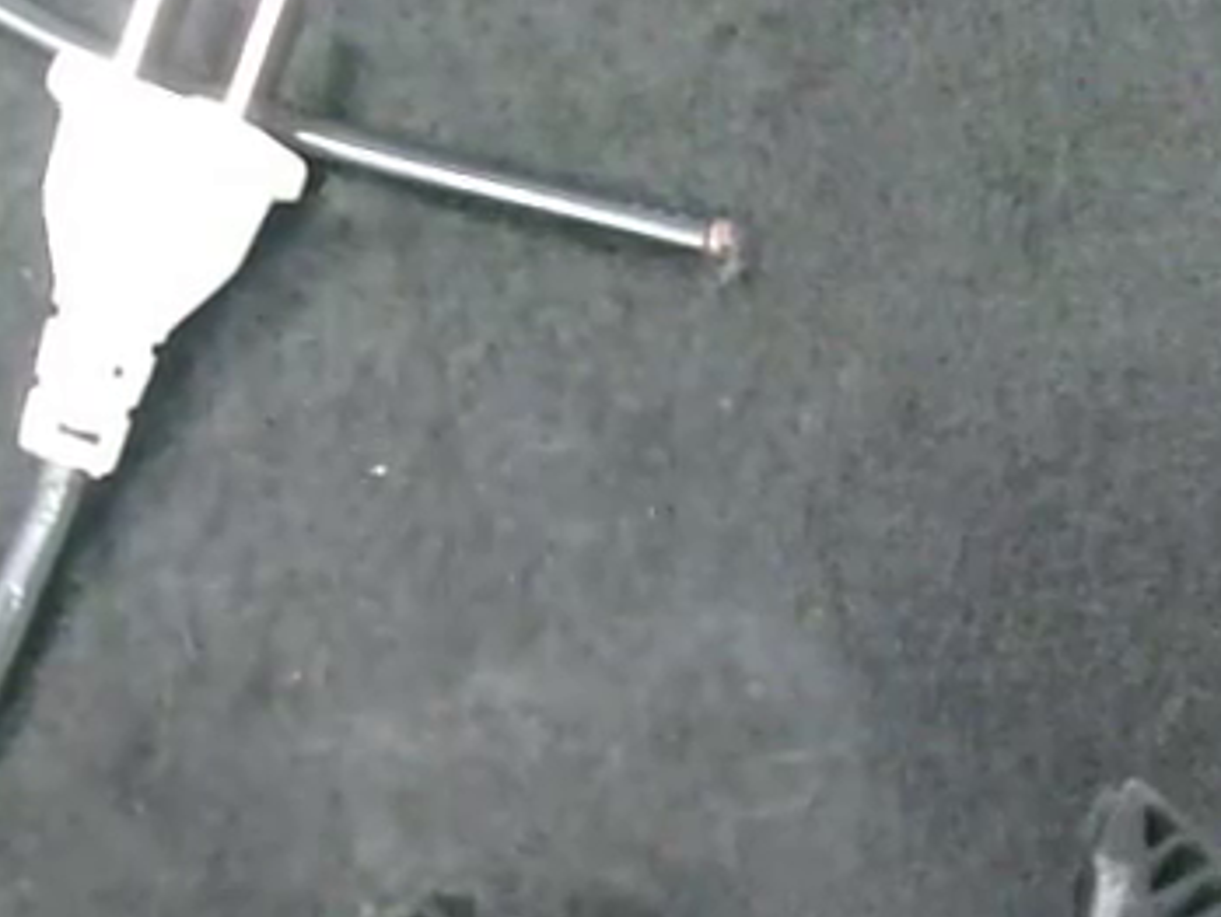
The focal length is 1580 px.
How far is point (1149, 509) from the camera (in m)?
0.156
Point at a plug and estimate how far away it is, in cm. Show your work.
Position in the image: (162, 183)
Edge pixels: (42, 200), (262, 219)
Size in the image = sqrt((262 - 42)^2 + (219 - 200)^2) = 221 px
Real size: about 2.2 cm
Depth = focal length * real size / size in the image = 1580 * 2.2 / 221 = 15.7 cm
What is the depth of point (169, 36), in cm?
17.0
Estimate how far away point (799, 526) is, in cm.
16.0
